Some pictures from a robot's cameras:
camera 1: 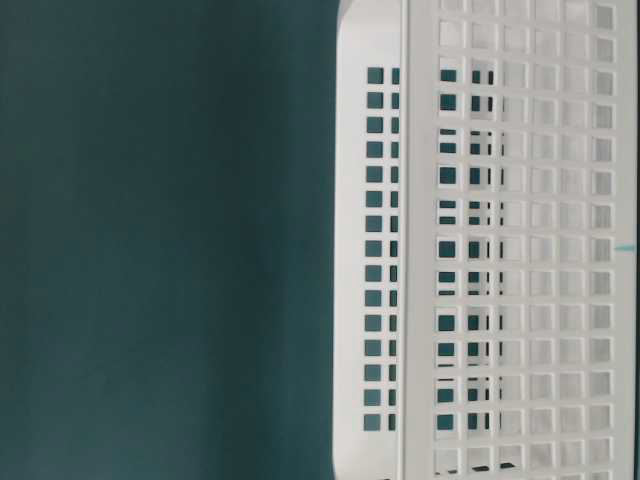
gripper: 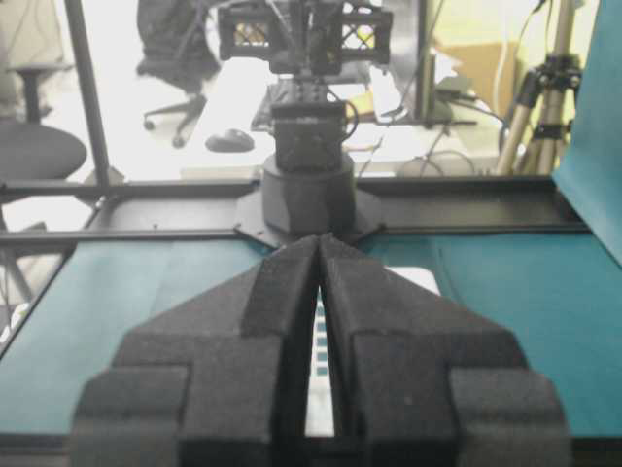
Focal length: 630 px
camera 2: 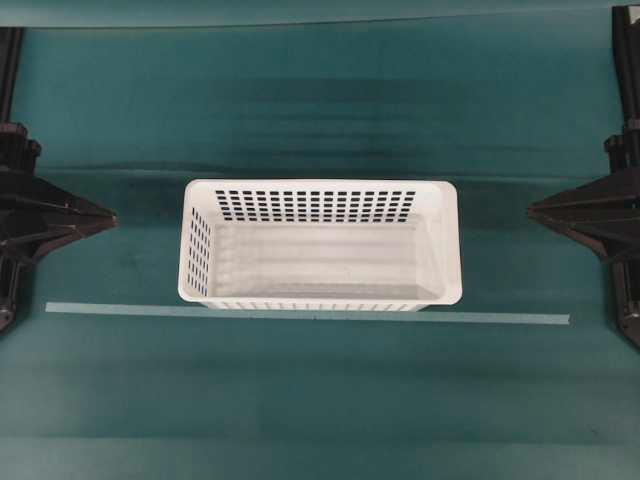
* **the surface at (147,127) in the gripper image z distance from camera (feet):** 11.0
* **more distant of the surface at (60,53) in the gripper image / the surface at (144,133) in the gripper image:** surface at (60,53) in the gripper image
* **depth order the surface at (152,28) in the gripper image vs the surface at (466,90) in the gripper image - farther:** surface at (152,28) in the gripper image
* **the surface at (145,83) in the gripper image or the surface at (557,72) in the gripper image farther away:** surface at (145,83) in the gripper image
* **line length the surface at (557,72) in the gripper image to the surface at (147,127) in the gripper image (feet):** 8.7
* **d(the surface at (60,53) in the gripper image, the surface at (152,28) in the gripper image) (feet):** 3.8
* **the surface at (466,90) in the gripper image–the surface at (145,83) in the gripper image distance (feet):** 8.8
